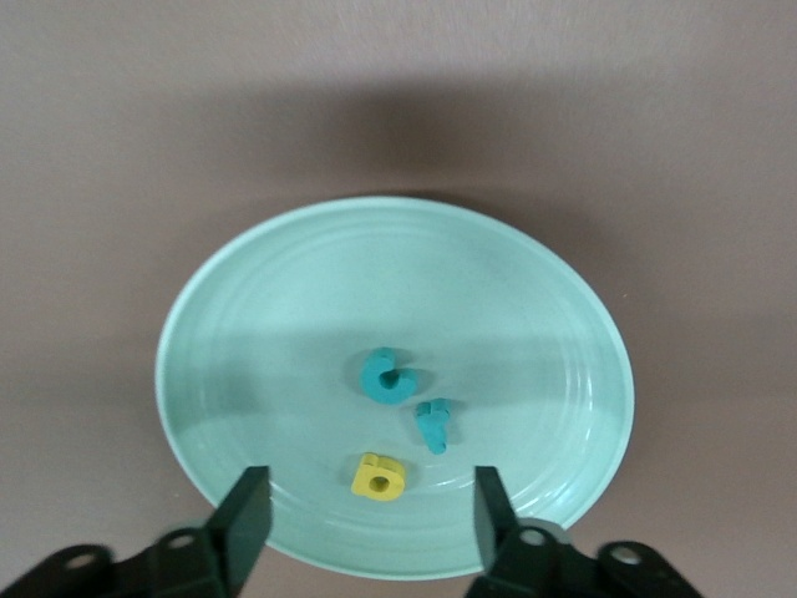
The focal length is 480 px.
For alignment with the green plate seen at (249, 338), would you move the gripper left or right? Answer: Left.
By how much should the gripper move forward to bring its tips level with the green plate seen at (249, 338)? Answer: 5 cm.
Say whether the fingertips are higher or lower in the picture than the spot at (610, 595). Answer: Higher.
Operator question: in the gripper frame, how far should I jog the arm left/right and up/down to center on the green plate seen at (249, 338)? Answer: 6 cm to the left and 4 cm up.
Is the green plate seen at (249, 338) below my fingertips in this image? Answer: No.
